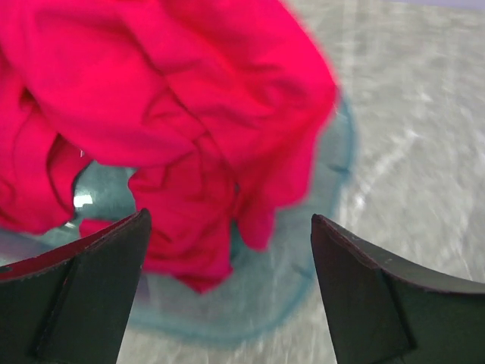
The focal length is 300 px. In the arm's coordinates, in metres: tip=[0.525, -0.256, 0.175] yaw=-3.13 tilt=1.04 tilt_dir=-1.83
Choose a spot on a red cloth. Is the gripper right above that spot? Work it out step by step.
Red cloth: pixel (208, 95)
Going straight down, the gripper lands at: (177, 216)
Error right in the image ≈ 0.013 m
Error up in the image ≈ 0.100 m
Image right, in the arm's axes = (cos(yaw), sin(yaw)) = (cos(-3.13), sin(-3.13)) = (-1.000, -0.012)
Image up, in the arm's axes = (-sin(yaw), cos(yaw)) = (0.012, -1.000)
Move = error right * image right + error up * image up = 0.013 * (-1.000, -0.012) + 0.100 * (0.012, -1.000) = (-0.012, -0.100) m
New position = tip + move = (0.525, -0.256) + (-0.012, -0.100) = (0.513, -0.356) m
Length of the move = sqrt((-0.012)^2 + (-0.100)^2) = 0.101 m
Lined up (within 0.02 m)? 0.101 >= 0.02, so no
